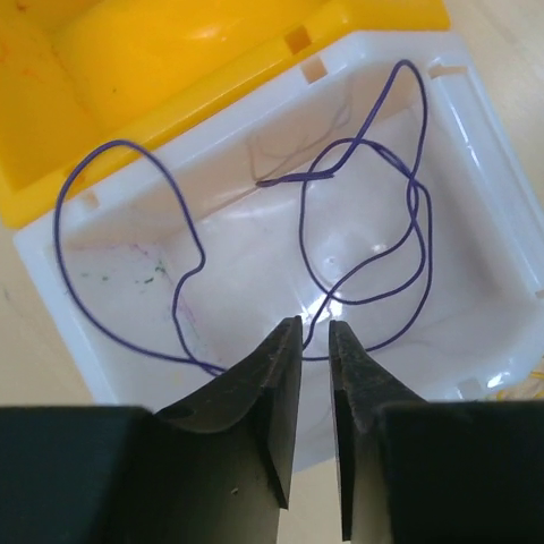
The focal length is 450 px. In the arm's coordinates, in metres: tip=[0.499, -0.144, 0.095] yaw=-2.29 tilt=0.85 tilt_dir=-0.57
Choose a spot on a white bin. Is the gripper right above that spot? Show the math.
White bin: pixel (510, 227)
Going straight down, the gripper lands at: (345, 303)
Gap right in the picture: about 0.069 m
Gap up in the picture: about 0.034 m
Picture right, in the arm's axes = (cos(yaw), sin(yaw)) = (cos(-2.29), sin(-2.29)) = (-0.659, -0.752)
Picture up, in the arm's axes = (-sin(yaw), cos(yaw)) = (0.752, -0.659)
Move = gap right * picture right + gap up * picture up = 0.069 * (-0.659, -0.752) + 0.034 * (0.752, -0.659) = (-0.020, -0.074) m
Goal = tip + move = (0.499, -0.144) + (-0.020, -0.074) = (0.479, -0.218) m
Length of the move = sqrt((-0.020)^2 + (-0.074)^2) = 0.077 m
Lined up (within 0.02 m)? 0.077 >= 0.02, so no
